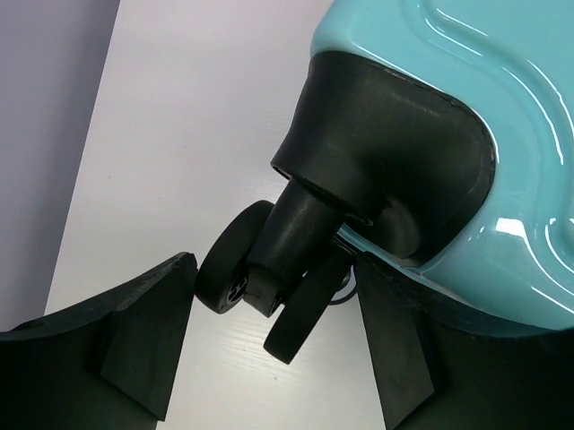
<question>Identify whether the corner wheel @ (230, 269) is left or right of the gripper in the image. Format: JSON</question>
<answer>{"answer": "left"}</answer>
